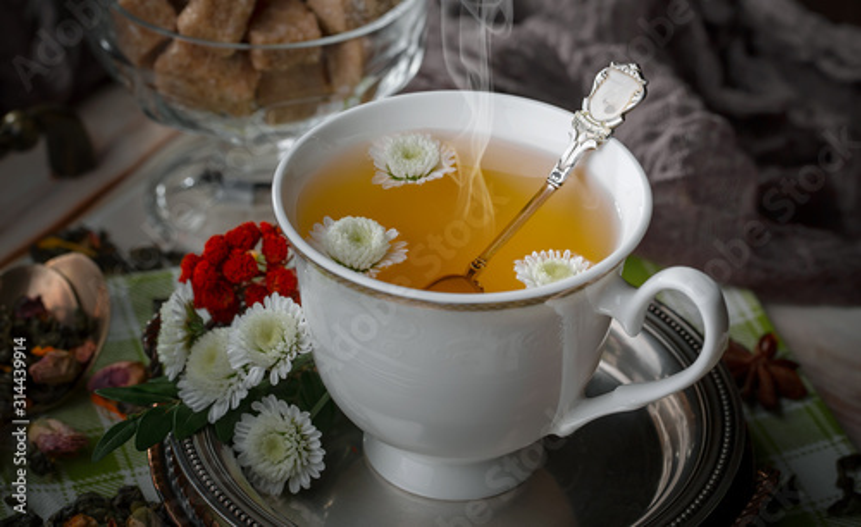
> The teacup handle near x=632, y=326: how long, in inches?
approximately 1.9 inches
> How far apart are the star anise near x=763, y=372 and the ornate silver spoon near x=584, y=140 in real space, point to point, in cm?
approximately 11.5 centimetres
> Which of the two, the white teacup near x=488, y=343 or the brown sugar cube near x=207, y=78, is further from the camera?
the brown sugar cube
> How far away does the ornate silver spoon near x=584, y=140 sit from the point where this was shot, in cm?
approximately 38.4 centimetres
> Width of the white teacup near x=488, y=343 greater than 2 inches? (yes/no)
yes
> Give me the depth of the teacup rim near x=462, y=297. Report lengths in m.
approximately 0.336 metres
